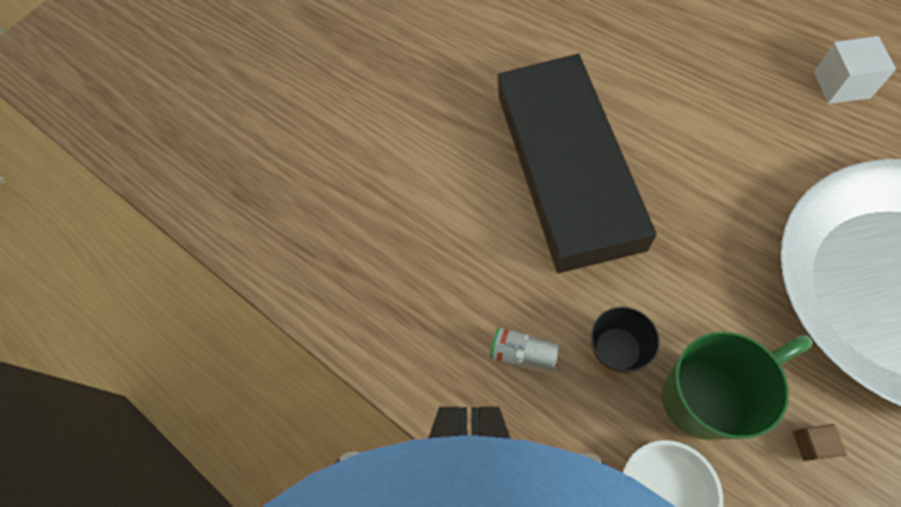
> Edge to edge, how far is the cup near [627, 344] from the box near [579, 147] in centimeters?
5.1
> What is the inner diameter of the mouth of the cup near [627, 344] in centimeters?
4.7
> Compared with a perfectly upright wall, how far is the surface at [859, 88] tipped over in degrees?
0
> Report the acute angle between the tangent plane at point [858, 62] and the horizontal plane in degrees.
0
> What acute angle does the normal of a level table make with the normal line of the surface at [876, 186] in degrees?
35
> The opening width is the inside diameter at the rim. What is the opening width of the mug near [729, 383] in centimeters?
6.7
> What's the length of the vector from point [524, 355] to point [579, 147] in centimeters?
18.9
